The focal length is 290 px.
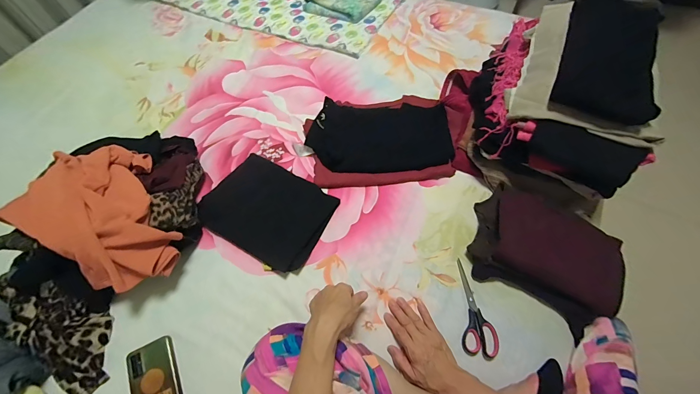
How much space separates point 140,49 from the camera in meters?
0.955

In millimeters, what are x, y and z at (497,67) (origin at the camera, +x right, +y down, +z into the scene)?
(346, -303, 689)

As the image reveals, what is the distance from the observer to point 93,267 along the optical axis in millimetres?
492

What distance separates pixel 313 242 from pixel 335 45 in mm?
613

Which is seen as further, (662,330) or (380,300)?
(662,330)

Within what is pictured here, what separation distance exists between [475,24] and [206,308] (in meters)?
1.086

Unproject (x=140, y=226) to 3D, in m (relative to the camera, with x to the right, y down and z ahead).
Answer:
(-0.364, 0.052, 0.510)

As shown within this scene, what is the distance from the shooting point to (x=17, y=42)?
4.382 ft

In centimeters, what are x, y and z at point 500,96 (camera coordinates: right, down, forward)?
(31.6, -21.2, 61.8)

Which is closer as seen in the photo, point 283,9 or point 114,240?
point 114,240

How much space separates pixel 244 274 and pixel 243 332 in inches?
4.19

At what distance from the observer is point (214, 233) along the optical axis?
2.064 ft

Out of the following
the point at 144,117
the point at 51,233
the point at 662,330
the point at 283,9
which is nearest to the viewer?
the point at 51,233

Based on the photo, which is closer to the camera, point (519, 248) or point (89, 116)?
point (519, 248)

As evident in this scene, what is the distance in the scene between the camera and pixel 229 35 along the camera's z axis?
3.165ft

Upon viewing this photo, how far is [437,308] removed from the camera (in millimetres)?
543

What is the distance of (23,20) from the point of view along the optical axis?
1.321m

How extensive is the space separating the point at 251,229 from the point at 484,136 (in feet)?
1.720

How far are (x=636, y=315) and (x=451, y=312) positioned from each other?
1.347 metres

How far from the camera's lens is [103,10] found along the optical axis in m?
1.083

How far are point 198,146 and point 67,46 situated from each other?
0.755 m

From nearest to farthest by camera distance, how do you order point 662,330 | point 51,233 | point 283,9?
1. point 51,233
2. point 283,9
3. point 662,330

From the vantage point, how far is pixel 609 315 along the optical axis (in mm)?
546
